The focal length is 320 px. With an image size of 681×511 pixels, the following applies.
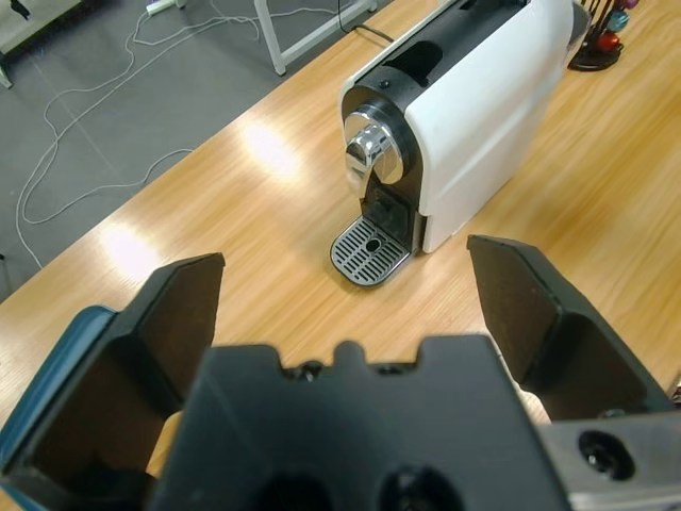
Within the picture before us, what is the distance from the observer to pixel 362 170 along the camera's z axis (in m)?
0.26

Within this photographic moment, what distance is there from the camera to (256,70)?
73.04 inches

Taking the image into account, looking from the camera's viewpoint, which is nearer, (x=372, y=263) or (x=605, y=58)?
(x=372, y=263)

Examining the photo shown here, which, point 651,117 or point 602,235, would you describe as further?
point 651,117

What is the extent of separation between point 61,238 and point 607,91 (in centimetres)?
214.0

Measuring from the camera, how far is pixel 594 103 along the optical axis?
1.499 ft

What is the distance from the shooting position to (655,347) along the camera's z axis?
0.32 meters

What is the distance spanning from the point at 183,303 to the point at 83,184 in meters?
2.17

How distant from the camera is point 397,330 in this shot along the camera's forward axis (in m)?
0.37

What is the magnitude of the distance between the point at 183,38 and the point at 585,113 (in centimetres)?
259.2

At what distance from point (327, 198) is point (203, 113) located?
5.667ft

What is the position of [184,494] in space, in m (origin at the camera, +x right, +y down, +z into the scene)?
(-0.021, 0.028, 0.041)

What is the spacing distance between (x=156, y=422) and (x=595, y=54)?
2.299 ft

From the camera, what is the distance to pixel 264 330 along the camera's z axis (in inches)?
15.52

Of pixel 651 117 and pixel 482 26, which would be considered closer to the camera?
pixel 482 26

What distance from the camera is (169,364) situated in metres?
0.09

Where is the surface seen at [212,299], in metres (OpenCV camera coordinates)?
(-0.048, 0.008, 0.113)

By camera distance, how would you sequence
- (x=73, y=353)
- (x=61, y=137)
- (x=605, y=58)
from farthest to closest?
(x=61, y=137) → (x=605, y=58) → (x=73, y=353)

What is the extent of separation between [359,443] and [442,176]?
25.7 cm

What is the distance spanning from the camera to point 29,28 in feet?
7.72

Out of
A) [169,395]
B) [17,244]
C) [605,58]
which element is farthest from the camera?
[17,244]

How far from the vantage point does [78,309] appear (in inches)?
17.51

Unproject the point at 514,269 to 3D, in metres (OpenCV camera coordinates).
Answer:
(0.051, -0.002, 0.096)
